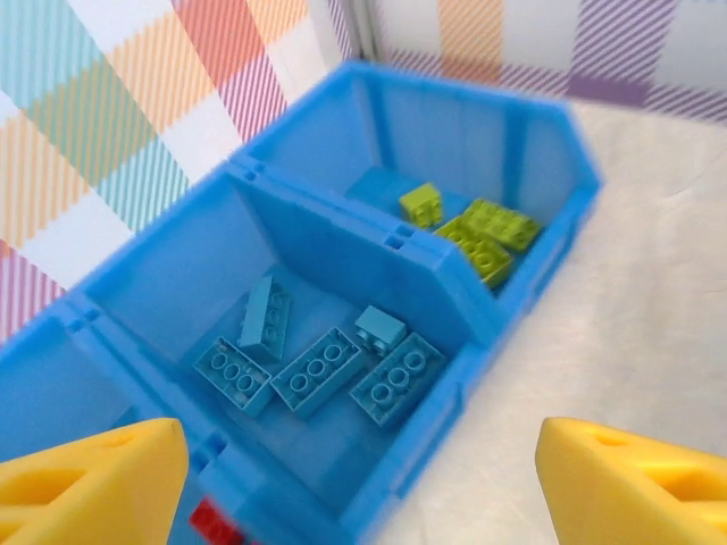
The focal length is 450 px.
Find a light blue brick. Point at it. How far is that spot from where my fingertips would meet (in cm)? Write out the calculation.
Where the fingertips would meet: at (360, 442), depth ≈ 9.3 cm
Light blue brick: at (329, 363), depth ≈ 32.2 cm
Forward = object depth − fingertip depth = 32.2 − 9.3 = 22.9 cm
Right of the fingertips ≈ -2.0 cm
Down from the fingertips ≈ 3.0 cm
Total distance = √(forward² + right² + down²) = √(22.9² + (-2.0)² + 3.0²) = 23.2 cm
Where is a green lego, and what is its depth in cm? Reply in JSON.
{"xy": [423, 209], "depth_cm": 38.8}
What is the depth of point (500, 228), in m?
0.374
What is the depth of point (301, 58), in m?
0.595
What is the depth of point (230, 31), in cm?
49.7
